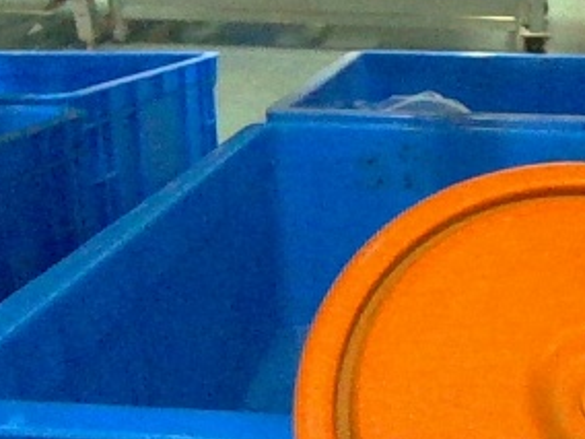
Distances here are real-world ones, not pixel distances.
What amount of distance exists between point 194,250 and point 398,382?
0.370m

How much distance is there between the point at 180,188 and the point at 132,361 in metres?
0.106

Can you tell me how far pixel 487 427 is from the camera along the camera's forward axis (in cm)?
5.9

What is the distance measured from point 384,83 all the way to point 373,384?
3.275 feet

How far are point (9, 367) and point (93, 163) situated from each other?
518 millimetres

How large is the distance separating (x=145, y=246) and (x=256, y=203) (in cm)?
19.9

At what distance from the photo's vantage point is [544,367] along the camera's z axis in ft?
0.194

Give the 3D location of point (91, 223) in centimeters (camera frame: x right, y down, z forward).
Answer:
(-16.5, 0.6, 73.5)

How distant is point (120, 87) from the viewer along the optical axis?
0.810 metres

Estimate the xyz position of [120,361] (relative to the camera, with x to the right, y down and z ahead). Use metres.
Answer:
(-0.066, 0.056, 0.333)

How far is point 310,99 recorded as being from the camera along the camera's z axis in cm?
72.2

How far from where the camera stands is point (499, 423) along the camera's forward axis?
0.059 meters

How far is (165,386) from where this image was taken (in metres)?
0.382

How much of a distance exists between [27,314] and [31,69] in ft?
3.078

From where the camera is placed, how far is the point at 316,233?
0.615 metres

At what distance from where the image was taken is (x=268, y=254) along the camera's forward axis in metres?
0.580

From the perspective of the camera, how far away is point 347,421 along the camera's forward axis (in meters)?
0.061

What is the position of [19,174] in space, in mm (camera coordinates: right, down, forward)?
(-177, -28, 589)
